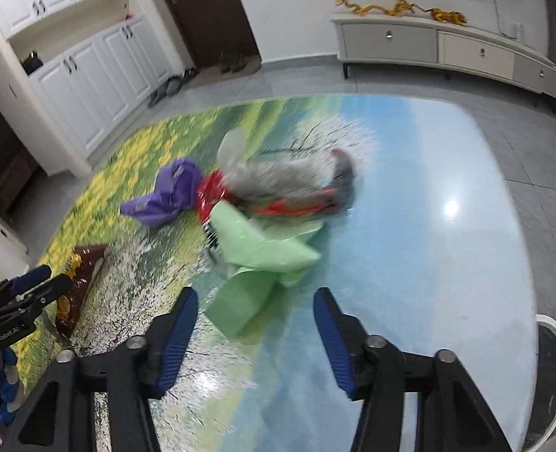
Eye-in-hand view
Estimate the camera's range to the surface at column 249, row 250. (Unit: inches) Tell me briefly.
The range from the camera to the surface at column 249, row 250 is 5.7 inches.
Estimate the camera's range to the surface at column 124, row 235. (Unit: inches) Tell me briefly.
The range from the camera to the surface at column 124, row 235 is 9.7 inches.
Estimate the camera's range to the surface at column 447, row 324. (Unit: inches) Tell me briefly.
The range from the camera to the surface at column 447, row 324 is 4.9 inches.
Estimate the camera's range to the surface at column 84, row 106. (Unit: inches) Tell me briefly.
The range from the camera to the surface at column 84, row 106 is 53.2 inches.
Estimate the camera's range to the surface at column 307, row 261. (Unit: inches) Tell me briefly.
The range from the camera to the surface at column 307, row 261 is 5.4 inches.
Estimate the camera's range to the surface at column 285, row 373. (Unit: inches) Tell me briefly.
The range from the camera to the surface at column 285, row 373 is 5.3 inches.
